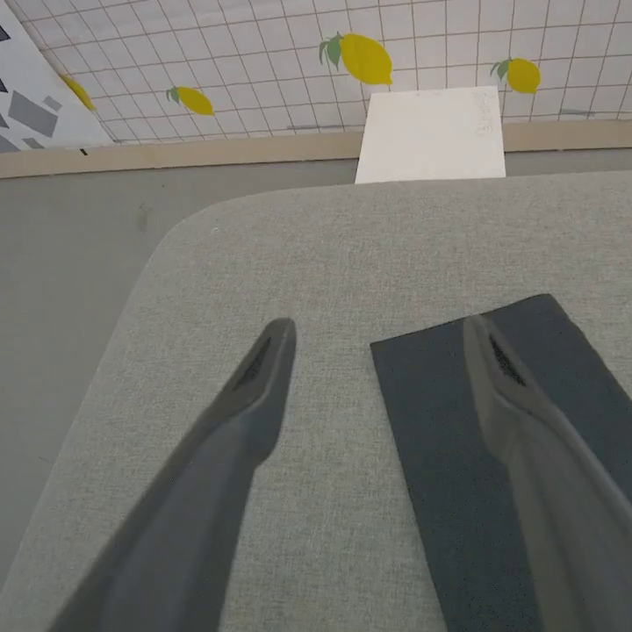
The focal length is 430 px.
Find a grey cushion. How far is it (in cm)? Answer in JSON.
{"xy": [370, 260], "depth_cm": 30.1}
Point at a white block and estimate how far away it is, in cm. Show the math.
Location: (433, 128)
Opposite edges: (364, 139), (500, 131)
Size in pixels = sqrt((500 - 364)^2 + (139 - 131)^2) = 136 px
Actual size: about 21.6 cm
Depth = focal length * actual size / size in pixels = 430 * 21.6 / 136 = 68.3 cm
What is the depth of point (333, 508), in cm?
21.3
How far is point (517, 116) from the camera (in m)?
0.780
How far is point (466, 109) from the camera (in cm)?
71.5
